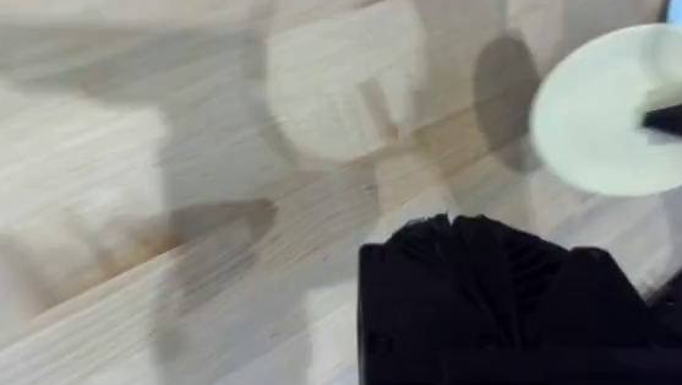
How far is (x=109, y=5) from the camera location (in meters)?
0.227

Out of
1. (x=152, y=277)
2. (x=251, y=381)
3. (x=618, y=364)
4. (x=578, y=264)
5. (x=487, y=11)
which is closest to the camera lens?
(x=618, y=364)

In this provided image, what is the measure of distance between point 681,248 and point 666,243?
3.1 cm

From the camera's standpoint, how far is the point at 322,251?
0.995 ft

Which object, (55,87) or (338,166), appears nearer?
(55,87)

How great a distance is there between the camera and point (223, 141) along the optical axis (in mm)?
263

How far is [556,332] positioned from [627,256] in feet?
1.354

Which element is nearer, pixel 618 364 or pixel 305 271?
pixel 618 364

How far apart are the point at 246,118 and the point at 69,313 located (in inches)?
5.65

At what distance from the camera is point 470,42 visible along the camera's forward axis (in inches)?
13.08

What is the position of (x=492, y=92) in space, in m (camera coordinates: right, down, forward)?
(0.120, -0.078, 0.349)

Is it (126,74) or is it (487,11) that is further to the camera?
(487,11)

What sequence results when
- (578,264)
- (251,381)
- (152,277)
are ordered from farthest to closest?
(251,381) → (152,277) → (578,264)

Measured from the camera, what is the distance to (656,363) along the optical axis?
101 millimetres

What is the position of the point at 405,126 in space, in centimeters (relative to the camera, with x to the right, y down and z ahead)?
(4.7, -4.7, 31.8)

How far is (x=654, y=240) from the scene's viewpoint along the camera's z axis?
47.7cm

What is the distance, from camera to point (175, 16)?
0.241 m

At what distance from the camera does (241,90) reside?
26.3 centimetres

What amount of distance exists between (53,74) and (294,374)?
0.754 ft

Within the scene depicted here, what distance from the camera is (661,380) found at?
9.9 cm

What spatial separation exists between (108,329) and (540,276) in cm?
22.8

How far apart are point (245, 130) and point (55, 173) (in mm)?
100

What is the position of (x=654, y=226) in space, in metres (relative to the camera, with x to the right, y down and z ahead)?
(0.338, 0.036, 0.473)
